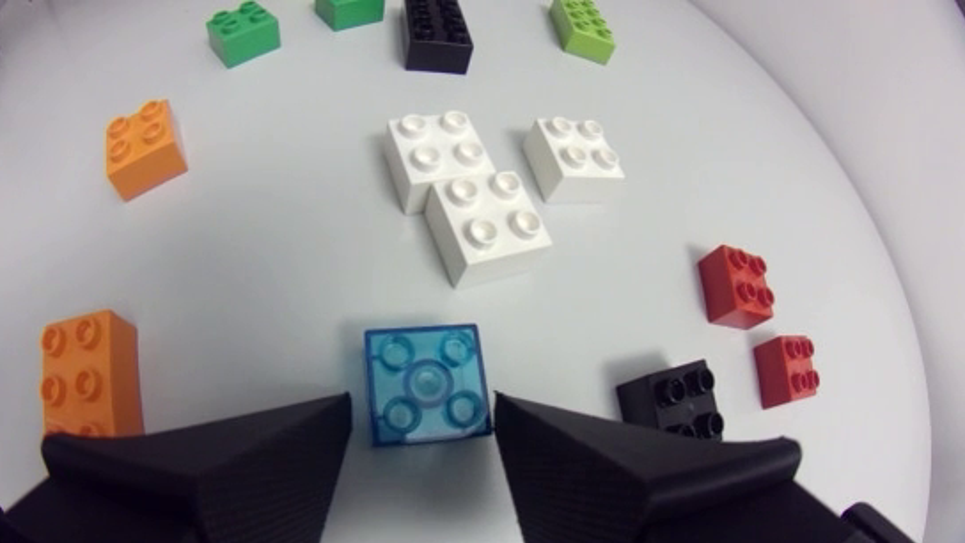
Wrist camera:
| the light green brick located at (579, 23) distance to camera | 8in |
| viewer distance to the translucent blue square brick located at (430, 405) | 4in |
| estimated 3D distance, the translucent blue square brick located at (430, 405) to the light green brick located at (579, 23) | 9in |
